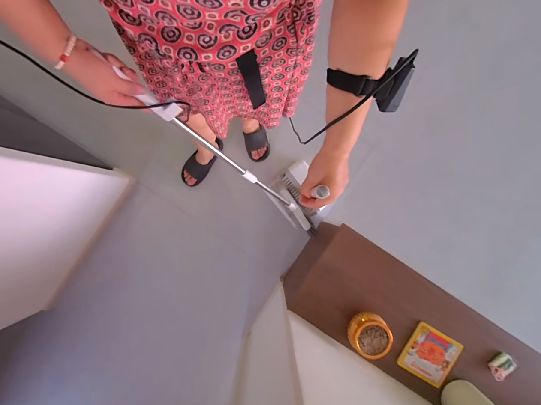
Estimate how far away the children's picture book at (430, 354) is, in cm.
94.6
